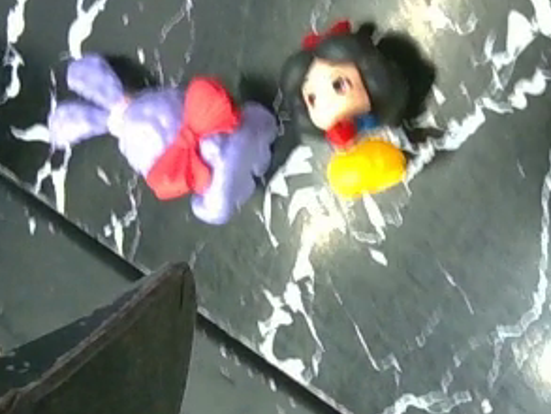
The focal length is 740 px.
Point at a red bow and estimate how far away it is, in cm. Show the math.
Location: (177, 174)
Endpoints: (170, 198), (222, 87)
Size in the image = sqrt((222 - 170)^2 + (198 - 87)^2) = 123 px
Physical size ≈ 4.1 cm
Distance = focal length * physical size / size in the image = 740 * 4.1 / 123 = 24.7 cm
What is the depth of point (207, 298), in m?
0.29
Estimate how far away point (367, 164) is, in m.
0.22
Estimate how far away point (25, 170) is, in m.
0.32
